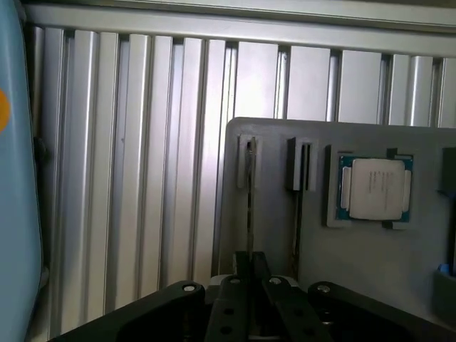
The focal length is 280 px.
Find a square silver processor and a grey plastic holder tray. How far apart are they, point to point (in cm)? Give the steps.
Square silver processor: at (375, 184), depth ≈ 19.2 cm
Grey plastic holder tray: at (387, 263), depth ≈ 20.8 cm
Difference in the image plane ≈ 6.2 cm
Depth difference = 20.8 - 19.2 = 1.6 cm
Total distance = sqrt(difference in the image plane^2 + depth difference^2) = sqrt(6.2^2 + 1.6^2) = 6.4 cm
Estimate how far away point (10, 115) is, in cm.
16.6
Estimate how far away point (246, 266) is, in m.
0.13
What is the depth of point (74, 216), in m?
0.21
